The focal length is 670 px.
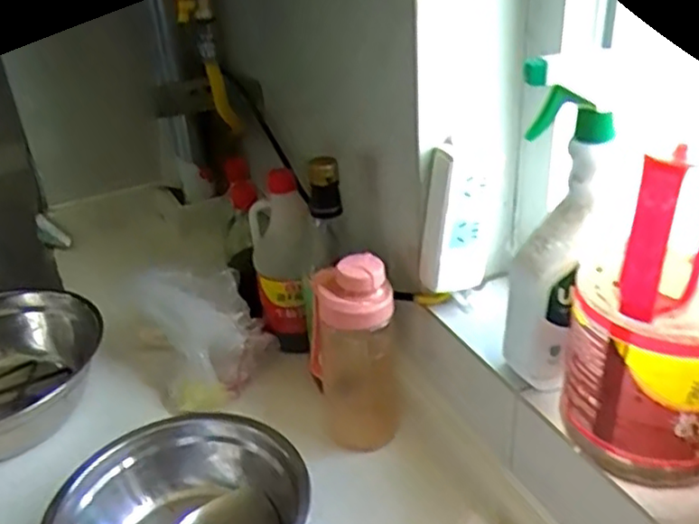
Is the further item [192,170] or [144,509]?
[192,170]

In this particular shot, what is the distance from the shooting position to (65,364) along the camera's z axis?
0.813 m

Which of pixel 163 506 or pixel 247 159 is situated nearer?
pixel 163 506

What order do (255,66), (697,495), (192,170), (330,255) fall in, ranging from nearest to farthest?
(697,495), (330,255), (255,66), (192,170)

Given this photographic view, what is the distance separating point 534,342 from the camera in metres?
0.505

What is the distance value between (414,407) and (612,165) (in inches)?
13.64

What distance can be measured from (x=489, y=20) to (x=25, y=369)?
2.187 ft

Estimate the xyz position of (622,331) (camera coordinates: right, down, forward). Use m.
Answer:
(0.159, 0.040, 0.392)

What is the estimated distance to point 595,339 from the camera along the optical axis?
1.353 ft

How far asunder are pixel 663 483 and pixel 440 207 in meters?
0.270

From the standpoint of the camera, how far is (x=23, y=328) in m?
0.838

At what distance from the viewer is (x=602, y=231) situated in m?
0.450

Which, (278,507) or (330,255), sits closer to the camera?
(278,507)

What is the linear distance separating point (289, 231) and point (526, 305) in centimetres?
33.8

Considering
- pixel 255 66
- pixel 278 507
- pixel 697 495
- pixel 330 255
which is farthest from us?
pixel 255 66

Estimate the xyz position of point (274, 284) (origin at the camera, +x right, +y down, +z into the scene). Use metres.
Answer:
(-0.085, 0.025, 0.767)

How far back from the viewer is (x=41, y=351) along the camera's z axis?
0.834 meters

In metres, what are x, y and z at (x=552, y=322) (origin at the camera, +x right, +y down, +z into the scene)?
(0.146, 0.043, 0.486)

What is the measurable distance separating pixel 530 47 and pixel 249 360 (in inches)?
16.22

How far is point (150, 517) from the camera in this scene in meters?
0.619

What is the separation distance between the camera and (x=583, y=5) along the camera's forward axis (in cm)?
51.9

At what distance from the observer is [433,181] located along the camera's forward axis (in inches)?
22.63

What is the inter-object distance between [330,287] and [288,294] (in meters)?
0.162
